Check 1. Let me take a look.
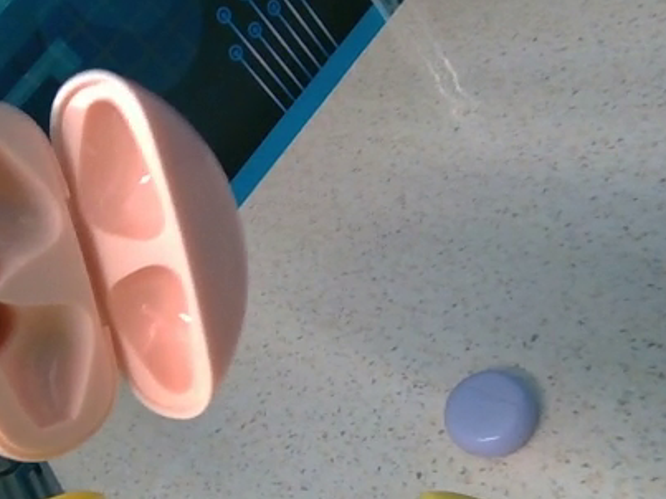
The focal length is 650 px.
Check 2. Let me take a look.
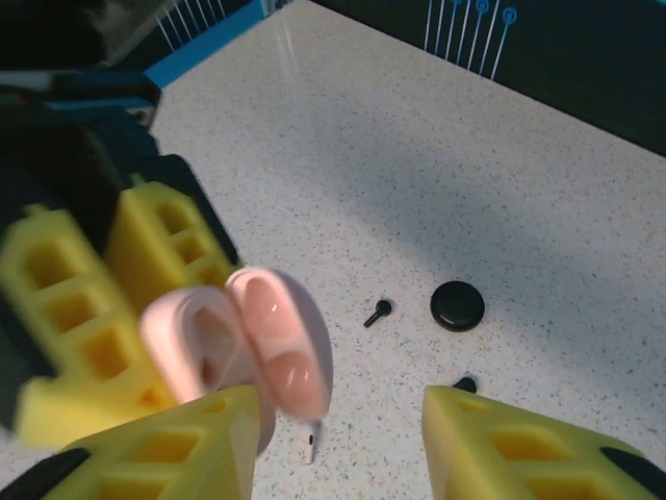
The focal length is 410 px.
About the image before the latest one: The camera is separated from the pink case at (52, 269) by 3.4 in.
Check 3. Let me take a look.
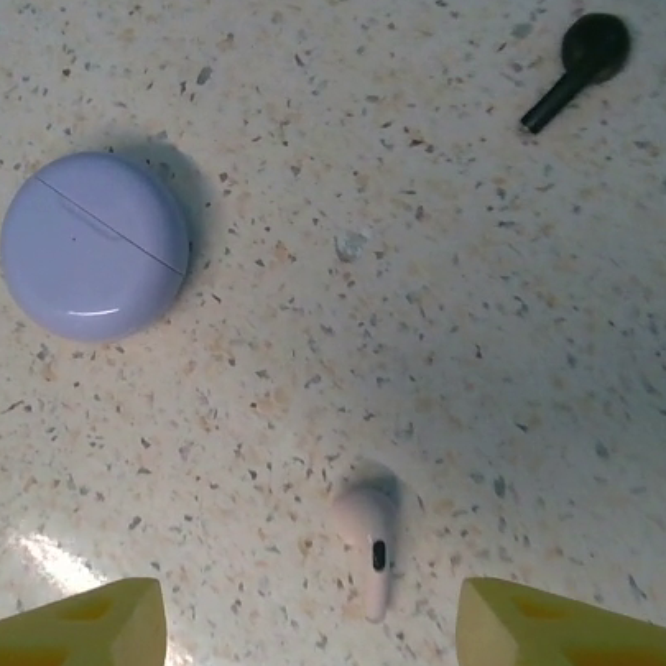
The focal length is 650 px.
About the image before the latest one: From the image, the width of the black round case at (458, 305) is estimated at 1.9 in.
